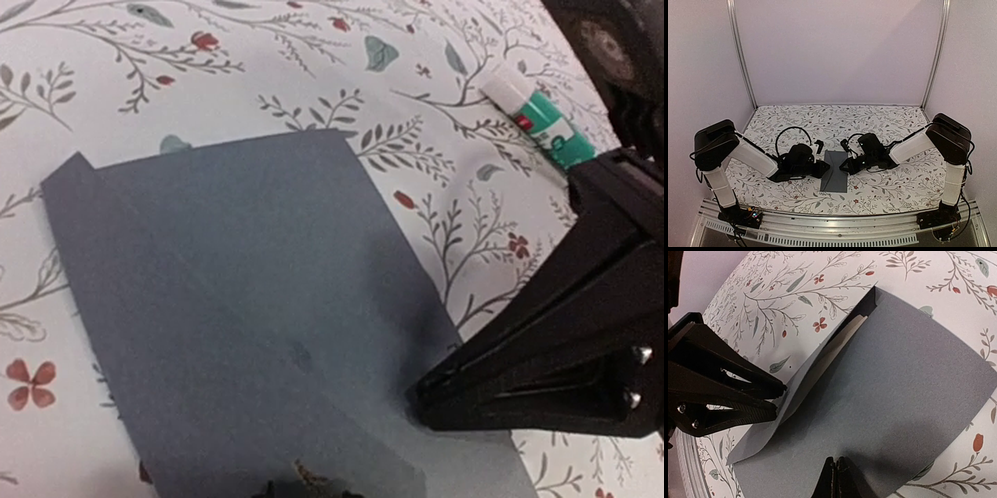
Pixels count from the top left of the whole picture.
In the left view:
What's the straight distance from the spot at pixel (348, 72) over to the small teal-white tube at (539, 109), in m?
I'd say 0.11m.
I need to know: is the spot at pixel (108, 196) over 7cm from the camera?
Yes
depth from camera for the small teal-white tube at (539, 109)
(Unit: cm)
About 23cm from the camera.
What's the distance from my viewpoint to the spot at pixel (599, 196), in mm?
Roughly 130mm from the viewpoint.
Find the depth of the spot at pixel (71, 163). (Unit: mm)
Roughly 125mm from the viewpoint.
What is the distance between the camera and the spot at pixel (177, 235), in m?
Estimated at 0.13m.
